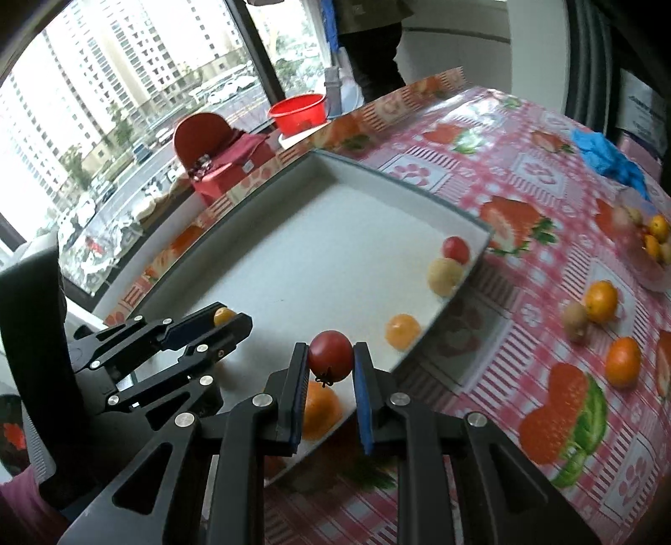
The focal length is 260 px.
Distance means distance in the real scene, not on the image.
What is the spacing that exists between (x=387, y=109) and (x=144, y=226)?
1362mm

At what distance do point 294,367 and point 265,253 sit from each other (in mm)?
162

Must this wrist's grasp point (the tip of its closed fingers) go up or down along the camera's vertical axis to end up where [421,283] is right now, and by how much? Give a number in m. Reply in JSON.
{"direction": "up", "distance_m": 0.039}

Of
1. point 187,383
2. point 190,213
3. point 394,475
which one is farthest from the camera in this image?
point 190,213

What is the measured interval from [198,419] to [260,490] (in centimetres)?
3.2

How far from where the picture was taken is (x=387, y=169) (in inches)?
10.53

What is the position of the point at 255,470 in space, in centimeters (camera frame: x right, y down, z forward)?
(-1.8, 4.5, 5.0)

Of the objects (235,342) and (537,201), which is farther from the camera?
(537,201)

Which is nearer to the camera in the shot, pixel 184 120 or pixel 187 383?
pixel 187 383

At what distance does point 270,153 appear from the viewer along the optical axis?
1.023m

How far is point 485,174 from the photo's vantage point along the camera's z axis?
229 millimetres

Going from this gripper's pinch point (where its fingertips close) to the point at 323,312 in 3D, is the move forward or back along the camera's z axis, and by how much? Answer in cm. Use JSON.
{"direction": "forward", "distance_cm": 6.2}

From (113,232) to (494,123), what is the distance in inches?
66.15

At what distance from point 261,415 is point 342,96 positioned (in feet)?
5.737

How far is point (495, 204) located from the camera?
0.676 feet

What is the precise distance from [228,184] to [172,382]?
3.355 feet

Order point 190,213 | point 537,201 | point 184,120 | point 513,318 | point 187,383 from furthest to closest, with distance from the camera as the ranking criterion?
point 190,213
point 184,120
point 537,201
point 513,318
point 187,383

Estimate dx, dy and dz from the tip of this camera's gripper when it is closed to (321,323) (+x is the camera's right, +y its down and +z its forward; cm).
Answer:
(-0.7, -0.9, 5.8)

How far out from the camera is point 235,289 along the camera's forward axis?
0.224m

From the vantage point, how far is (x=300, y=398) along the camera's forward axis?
3.19 inches

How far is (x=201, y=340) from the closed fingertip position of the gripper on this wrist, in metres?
0.076

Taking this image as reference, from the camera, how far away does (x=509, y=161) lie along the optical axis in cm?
23.1

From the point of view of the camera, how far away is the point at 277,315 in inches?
7.85

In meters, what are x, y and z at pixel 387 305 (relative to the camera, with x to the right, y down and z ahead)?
(0.042, 0.014, 0.182)

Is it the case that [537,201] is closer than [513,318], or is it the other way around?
[513,318]

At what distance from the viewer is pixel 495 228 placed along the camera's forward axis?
0.193 metres

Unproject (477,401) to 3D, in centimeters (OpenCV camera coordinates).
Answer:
(9.5, 7.4, 13.3)
